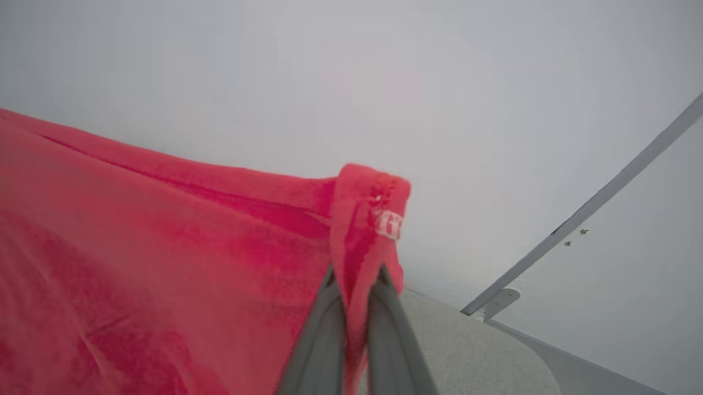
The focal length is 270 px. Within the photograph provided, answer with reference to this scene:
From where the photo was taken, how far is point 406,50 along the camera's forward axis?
1.123 feet

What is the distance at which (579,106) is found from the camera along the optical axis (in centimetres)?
31.4

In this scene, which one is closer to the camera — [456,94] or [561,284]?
[456,94]

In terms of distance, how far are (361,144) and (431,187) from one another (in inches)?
5.45

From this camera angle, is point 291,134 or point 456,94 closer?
point 456,94

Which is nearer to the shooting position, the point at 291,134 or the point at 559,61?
the point at 559,61

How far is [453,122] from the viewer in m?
0.379

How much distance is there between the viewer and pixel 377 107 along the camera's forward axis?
0.404 m

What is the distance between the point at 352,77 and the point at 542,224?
37.4cm

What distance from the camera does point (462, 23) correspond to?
1.000 feet

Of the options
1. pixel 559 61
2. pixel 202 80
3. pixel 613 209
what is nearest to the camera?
pixel 559 61

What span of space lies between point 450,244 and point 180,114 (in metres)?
0.604

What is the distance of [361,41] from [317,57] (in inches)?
2.79

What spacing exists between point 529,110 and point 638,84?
4.22 inches

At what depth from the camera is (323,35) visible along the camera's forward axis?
1.196ft

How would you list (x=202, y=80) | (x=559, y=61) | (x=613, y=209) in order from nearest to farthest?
(x=559, y=61) → (x=613, y=209) → (x=202, y=80)

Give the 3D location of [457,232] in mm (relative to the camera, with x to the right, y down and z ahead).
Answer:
(197, 27, 505)

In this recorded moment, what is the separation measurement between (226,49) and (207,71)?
6.5 centimetres

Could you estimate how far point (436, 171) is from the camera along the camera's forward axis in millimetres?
439

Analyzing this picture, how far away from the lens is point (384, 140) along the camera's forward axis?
435 millimetres

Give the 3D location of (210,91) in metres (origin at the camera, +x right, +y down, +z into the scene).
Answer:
(-0.257, -0.230, 0.488)

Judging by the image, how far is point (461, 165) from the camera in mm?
417

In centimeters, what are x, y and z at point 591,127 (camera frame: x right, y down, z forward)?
(29.3, -11.1, 32.3)
